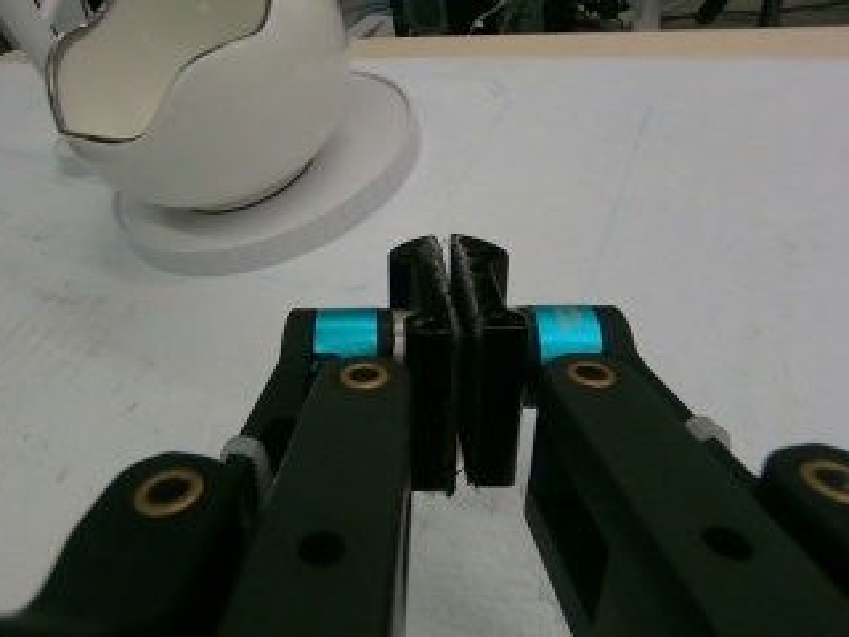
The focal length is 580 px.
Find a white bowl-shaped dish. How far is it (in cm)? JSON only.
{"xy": [197, 86], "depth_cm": 20.5}
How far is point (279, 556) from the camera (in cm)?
4.9
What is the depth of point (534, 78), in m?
0.33
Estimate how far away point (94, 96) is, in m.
0.27
